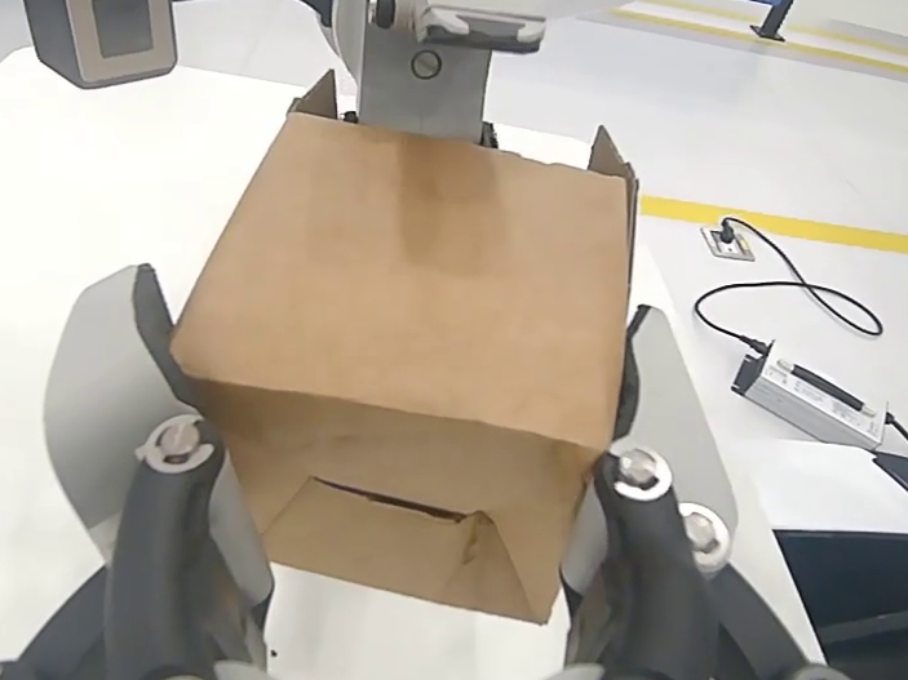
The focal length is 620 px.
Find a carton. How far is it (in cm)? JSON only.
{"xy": [428, 297], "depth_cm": 11.5}
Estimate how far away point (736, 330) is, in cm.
142.4
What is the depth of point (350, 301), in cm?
11.4
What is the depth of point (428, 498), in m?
0.116
